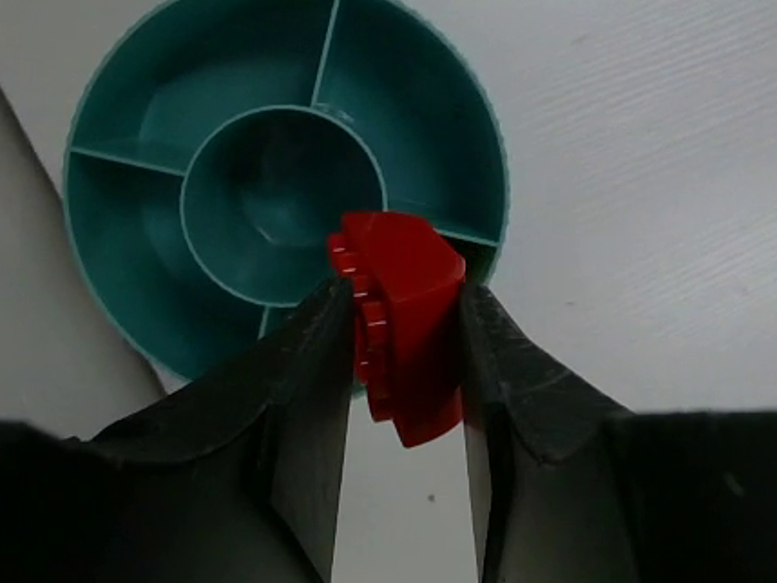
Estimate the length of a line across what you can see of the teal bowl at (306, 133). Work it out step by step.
True size ~ 14.7 cm
Edges: (67, 225), (479, 86)
Apparent size = sqrt((479 - 67)**2 + (225 - 86)**2) = 435 px
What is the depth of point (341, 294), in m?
0.13
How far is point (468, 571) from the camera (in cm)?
37.0
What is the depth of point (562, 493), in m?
0.05
